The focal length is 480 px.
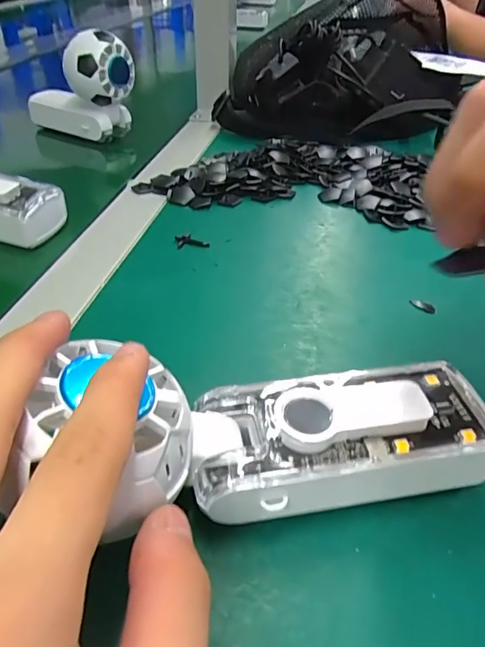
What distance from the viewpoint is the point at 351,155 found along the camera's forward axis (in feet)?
1.391

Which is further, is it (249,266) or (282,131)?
(282,131)

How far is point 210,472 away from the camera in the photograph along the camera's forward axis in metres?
0.158

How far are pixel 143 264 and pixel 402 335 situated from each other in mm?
163

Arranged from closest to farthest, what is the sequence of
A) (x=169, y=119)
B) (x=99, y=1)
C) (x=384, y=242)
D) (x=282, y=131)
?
(x=384, y=242)
(x=282, y=131)
(x=169, y=119)
(x=99, y=1)

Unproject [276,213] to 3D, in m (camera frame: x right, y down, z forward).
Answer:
(0.025, -0.082, 0.357)

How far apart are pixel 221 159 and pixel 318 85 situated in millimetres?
156

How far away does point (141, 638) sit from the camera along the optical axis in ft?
0.326

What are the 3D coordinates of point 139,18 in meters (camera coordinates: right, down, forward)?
(-0.502, -1.485, 2.322)

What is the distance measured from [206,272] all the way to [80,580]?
8.69 inches

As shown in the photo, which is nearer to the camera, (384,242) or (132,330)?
(132,330)

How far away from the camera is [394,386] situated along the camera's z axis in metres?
0.180

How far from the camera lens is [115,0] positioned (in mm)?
2025

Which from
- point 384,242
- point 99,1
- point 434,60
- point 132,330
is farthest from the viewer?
point 99,1

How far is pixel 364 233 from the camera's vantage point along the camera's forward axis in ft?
1.116

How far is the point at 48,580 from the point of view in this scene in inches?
3.41

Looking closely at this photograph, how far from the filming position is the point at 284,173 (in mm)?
397

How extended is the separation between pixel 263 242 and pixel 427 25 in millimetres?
439

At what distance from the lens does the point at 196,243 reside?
0.319 meters

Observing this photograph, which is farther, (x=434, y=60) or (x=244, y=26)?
(x=244, y=26)

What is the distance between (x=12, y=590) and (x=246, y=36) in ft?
3.972

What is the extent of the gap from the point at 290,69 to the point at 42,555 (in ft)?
1.546

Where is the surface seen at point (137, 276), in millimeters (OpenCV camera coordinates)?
(-64, -28, 292)
